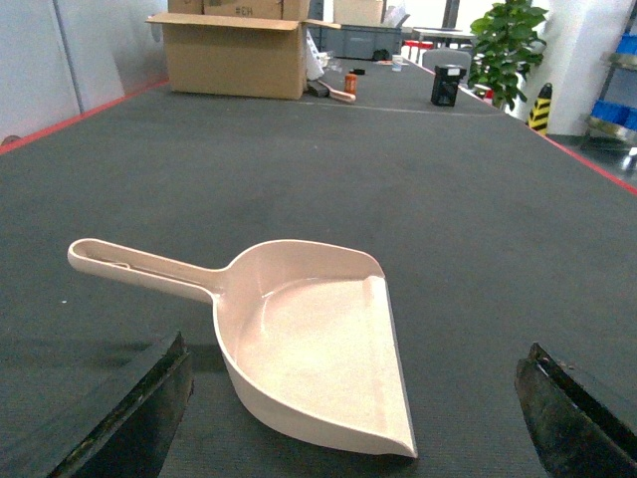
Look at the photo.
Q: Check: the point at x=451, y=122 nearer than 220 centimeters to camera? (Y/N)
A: Y
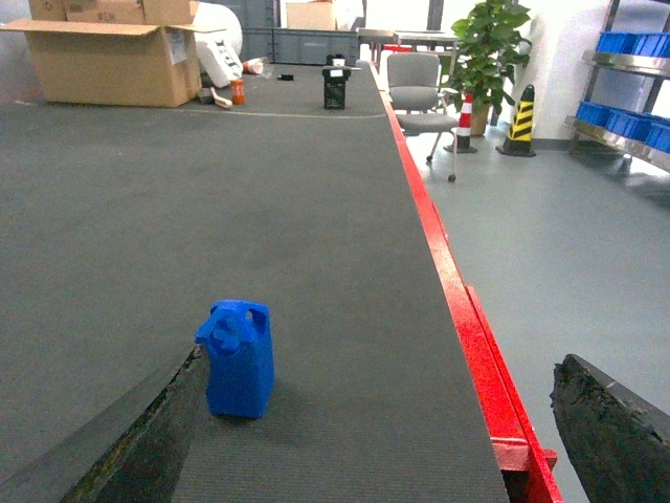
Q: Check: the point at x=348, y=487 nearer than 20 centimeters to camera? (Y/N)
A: N
